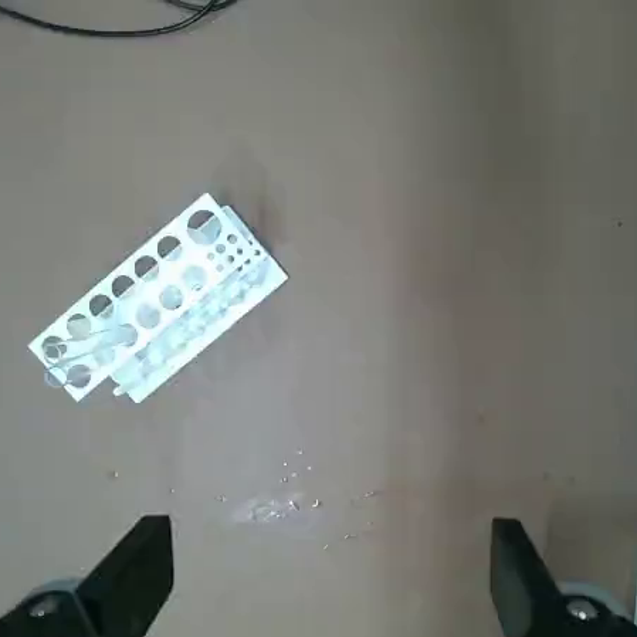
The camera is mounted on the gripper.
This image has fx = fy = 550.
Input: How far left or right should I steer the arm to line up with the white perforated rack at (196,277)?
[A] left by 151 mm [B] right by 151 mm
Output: A
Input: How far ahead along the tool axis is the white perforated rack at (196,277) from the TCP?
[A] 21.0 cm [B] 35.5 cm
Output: B
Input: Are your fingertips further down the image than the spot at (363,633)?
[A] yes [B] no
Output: B
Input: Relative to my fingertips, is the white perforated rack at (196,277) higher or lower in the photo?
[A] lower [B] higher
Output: B
